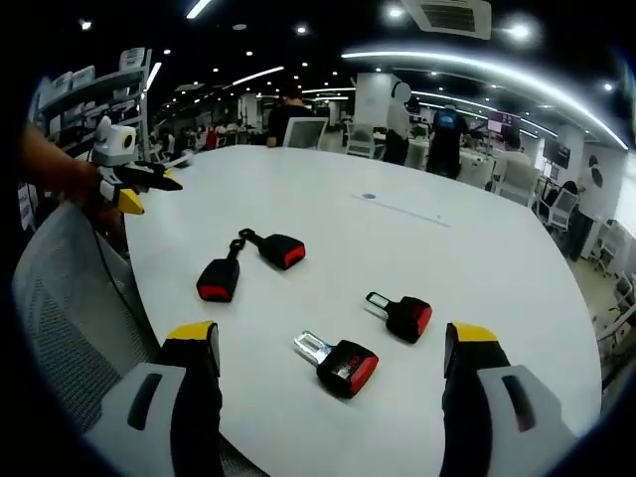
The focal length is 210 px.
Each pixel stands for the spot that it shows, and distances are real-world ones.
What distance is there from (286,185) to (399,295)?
21.31 inches

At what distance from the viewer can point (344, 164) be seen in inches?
40.59

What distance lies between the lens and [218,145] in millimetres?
4108

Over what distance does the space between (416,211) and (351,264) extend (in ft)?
1.06

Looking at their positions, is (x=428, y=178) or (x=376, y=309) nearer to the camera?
(x=376, y=309)

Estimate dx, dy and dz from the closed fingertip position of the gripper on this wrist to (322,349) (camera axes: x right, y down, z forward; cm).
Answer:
(-0.6, 6.4, 8.1)

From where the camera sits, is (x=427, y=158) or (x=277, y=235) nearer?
(x=277, y=235)

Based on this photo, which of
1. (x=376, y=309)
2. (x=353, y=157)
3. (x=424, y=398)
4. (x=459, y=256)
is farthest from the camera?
(x=353, y=157)

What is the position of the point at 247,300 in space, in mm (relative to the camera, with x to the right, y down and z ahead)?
(-106, 91, 267)

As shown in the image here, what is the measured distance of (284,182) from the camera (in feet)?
2.35

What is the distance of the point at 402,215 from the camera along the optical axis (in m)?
0.53

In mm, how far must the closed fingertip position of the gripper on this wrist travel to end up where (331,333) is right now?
118

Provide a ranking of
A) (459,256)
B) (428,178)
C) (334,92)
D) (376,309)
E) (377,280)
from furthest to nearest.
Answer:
(334,92), (428,178), (459,256), (377,280), (376,309)

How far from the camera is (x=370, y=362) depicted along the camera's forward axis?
0.562 feet

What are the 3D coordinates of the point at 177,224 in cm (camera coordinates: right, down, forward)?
(-38.0, -2.8, 44.6)

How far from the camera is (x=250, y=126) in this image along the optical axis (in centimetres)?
435.7

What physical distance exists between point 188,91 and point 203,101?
0.63 metres

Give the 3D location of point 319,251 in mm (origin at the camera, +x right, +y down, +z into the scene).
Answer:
(-9, 30, 374)

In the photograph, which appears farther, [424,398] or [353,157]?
[353,157]

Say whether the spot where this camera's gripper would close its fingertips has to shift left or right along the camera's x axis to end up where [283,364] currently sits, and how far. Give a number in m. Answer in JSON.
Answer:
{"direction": "left", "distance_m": 0.048}

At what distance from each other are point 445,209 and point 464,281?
1.161ft

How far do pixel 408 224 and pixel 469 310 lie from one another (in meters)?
0.27

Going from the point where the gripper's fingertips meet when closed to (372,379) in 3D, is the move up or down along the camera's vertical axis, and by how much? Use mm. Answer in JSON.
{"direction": "down", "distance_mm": 88}

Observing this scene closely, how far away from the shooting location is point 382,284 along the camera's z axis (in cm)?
30.4

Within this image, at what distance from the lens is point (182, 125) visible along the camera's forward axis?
439.5cm

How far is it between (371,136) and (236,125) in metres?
3.36

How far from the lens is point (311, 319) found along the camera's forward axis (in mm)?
248
